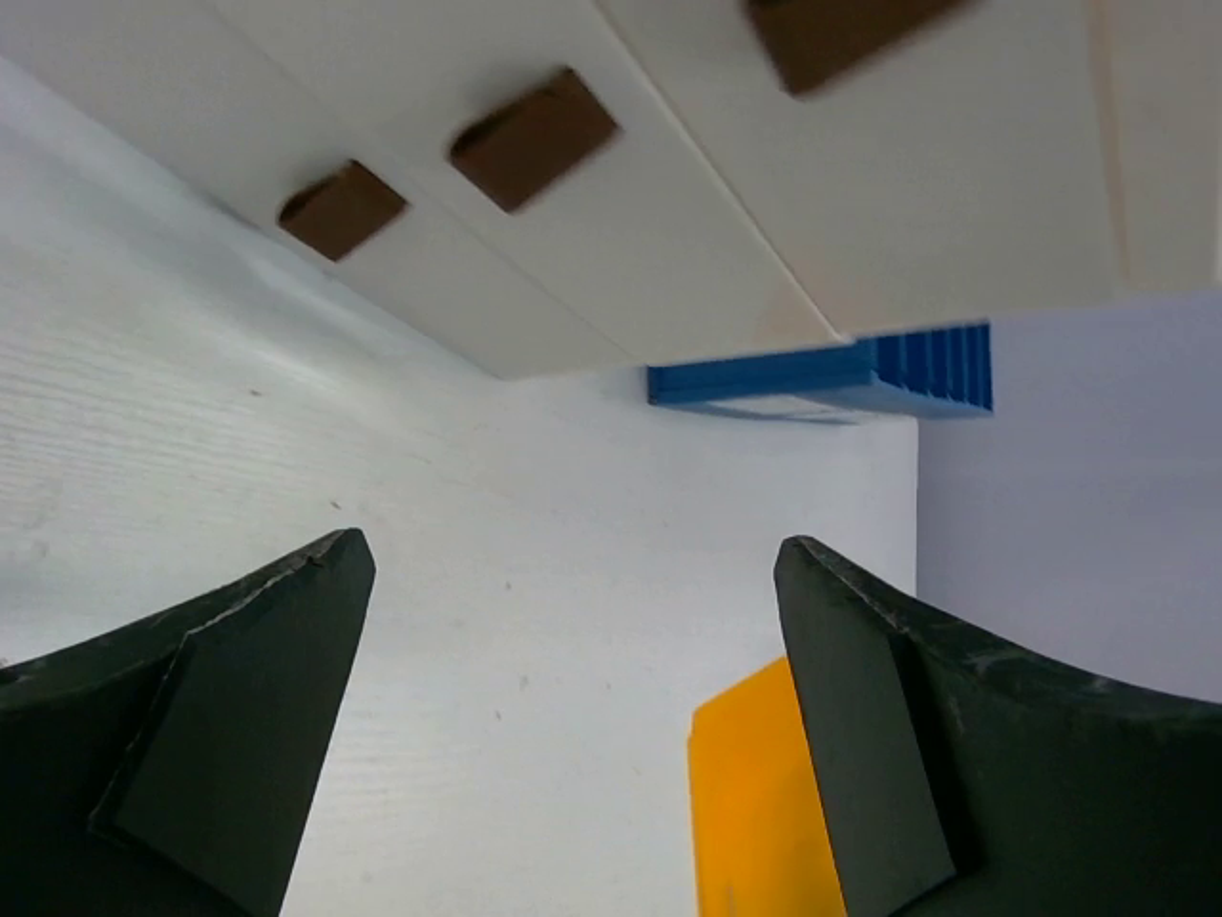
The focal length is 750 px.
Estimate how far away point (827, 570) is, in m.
0.120
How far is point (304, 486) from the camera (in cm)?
25.8
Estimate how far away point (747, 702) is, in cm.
51.1
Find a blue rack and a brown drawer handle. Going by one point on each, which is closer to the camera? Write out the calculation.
Blue rack: pixel (923, 373), depth ≈ 43.4 cm
Brown drawer handle: pixel (524, 144), depth ≈ 16.9 cm
Comparison: 16.9 < 43.4
Closer to the camera: brown drawer handle
